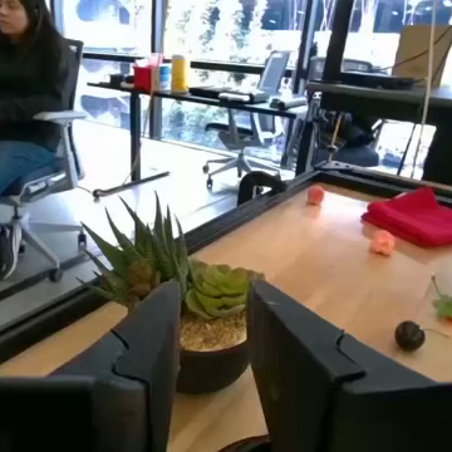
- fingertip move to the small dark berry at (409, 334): right by 193 millimetres / down by 152 millimetres / forward by 206 millimetres
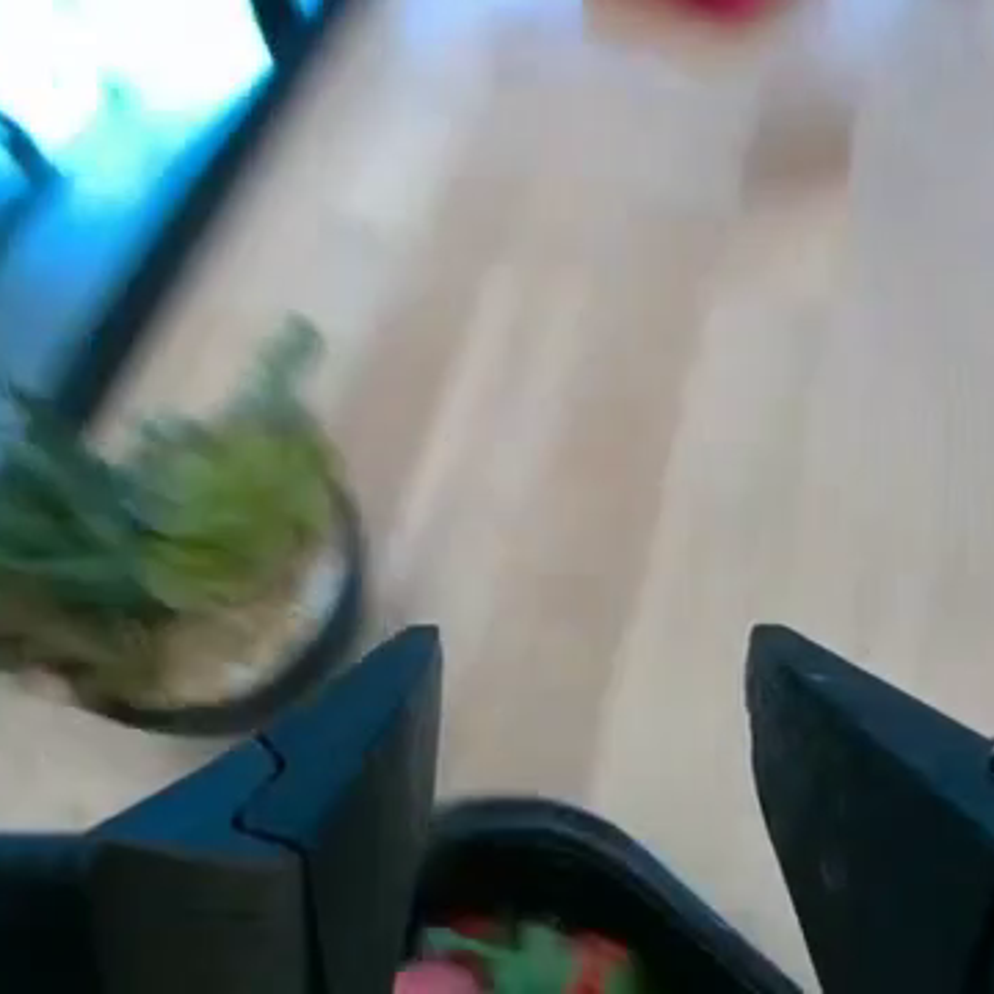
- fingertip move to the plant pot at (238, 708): left by 87 millimetres / down by 89 millimetres / forward by 128 millimetres
